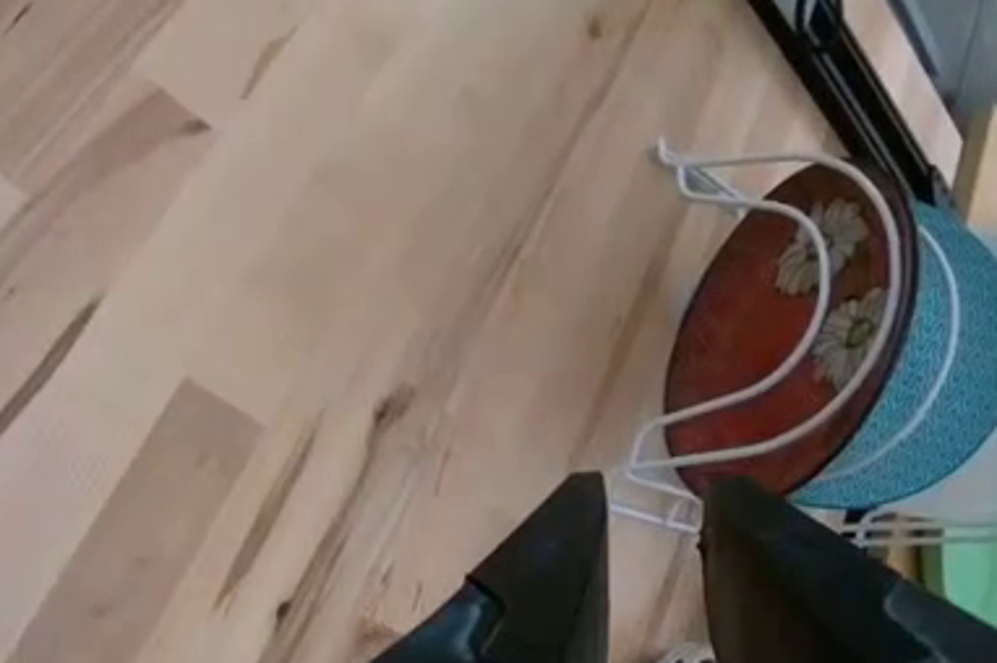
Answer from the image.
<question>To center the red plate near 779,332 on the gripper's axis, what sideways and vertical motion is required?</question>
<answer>Right: 11.4 cm and down: 9.4 cm</answer>
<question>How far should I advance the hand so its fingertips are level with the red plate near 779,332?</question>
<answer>38.1 cm</answer>
